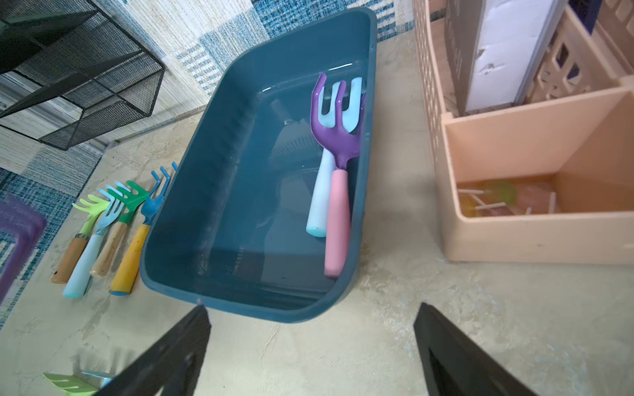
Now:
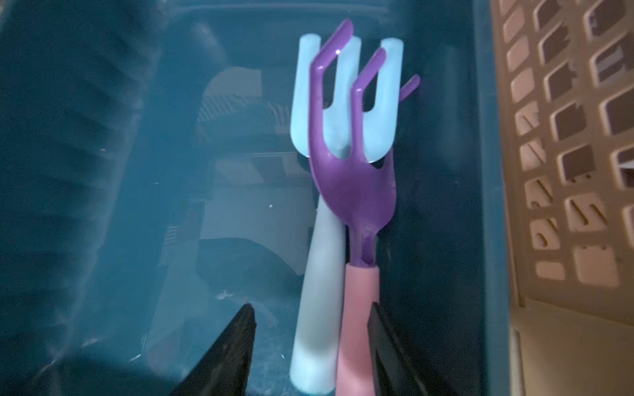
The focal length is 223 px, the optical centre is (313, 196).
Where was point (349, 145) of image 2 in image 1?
[335, 124]
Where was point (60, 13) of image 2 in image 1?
[222, 103]
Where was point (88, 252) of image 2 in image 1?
[221, 199]
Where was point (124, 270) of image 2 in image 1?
[234, 206]
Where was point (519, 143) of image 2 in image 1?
[427, 106]
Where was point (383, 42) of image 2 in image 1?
[353, 79]
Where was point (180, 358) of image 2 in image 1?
[256, 241]
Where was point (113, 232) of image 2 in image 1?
[231, 191]
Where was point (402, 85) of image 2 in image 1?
[366, 97]
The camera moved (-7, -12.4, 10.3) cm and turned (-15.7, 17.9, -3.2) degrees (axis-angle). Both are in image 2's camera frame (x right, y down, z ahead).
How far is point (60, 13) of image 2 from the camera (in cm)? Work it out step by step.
Same point in image 1: (222, 103)
Lens distortion: small, but non-square pixels can throw off triangulation
Depth ≈ 13.6 cm
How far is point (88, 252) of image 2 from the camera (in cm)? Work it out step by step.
Same point in image 1: (221, 199)
Lens distortion: small
With the camera's turn undone = (221, 199) rotated by (15.7, -17.9, 3.2) degrees = (118, 121)
Shift in y = 121 − 252 = -131 px
Pixels from centre = 121 − 196 = -75 px
Depth = (focal length × move down − pixels from centre × move ahead) ÷ shift = (223 × (-12.4) − (-75) × 10.3) ÷ (-131) = (-2765.2 − (-772.5)) ÷ (-131) = -1992.7 ÷ (-131) = 15.2 cm
